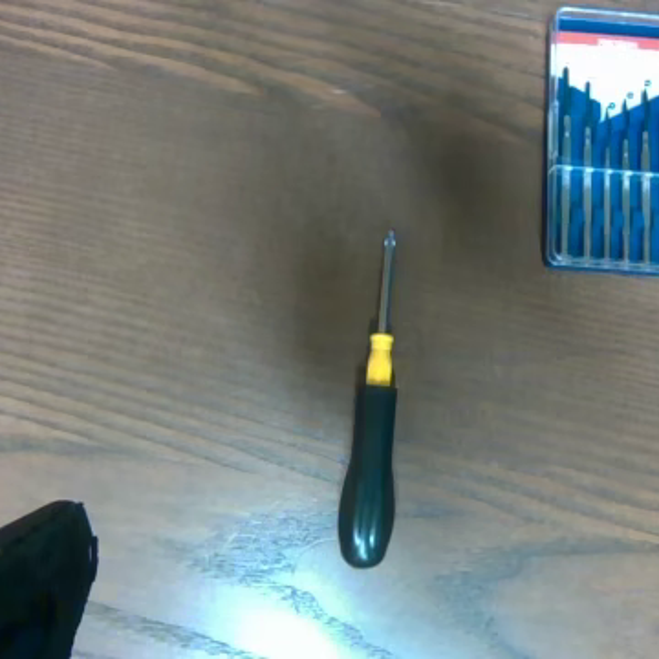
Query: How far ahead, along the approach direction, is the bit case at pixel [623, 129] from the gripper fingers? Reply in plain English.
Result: 9.3 inches along the approach axis.
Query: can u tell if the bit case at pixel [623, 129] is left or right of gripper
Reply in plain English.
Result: The bit case at pixel [623, 129]? right.
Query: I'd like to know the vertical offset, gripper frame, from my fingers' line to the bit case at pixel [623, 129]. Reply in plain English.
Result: About 1.3 inches up.
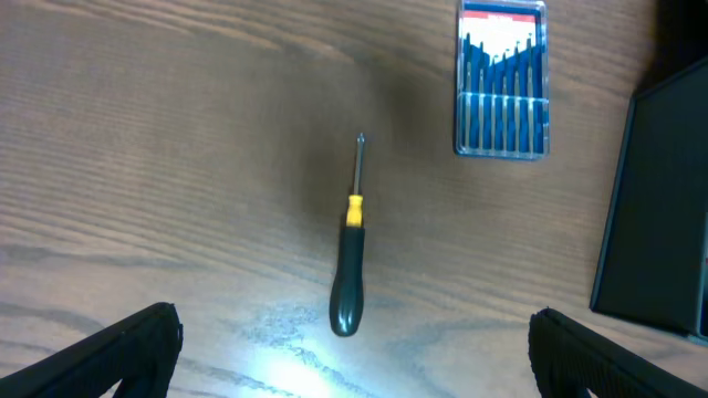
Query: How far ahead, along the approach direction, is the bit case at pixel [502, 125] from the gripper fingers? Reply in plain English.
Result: 8.1 inches along the approach axis.
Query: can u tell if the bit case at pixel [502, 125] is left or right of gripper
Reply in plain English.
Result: The bit case at pixel [502, 125]? right.
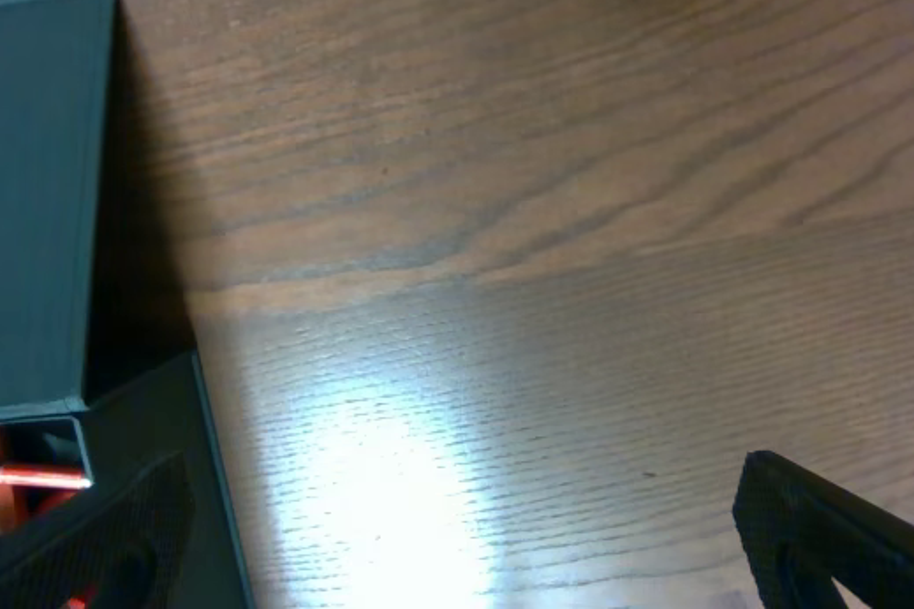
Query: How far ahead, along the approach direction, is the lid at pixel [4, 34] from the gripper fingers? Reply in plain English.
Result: 7.8 inches along the approach axis.
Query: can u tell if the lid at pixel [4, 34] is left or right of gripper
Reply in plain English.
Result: The lid at pixel [4, 34]? left.
